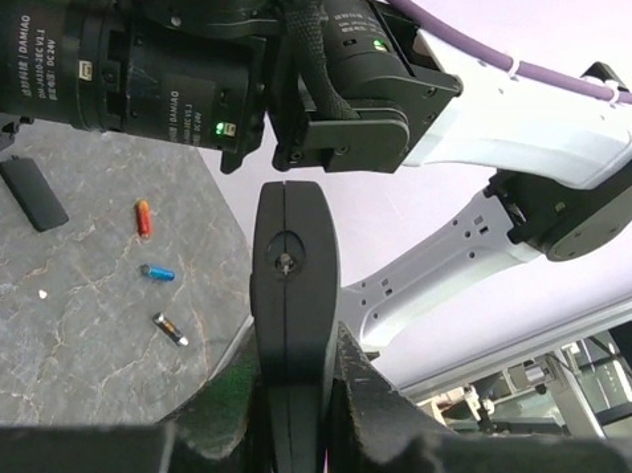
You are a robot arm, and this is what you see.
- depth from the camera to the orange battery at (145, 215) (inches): 20.9
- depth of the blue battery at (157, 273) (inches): 19.9
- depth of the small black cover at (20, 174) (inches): 15.2
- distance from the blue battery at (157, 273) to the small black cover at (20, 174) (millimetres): 157
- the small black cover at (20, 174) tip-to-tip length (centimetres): 5.7
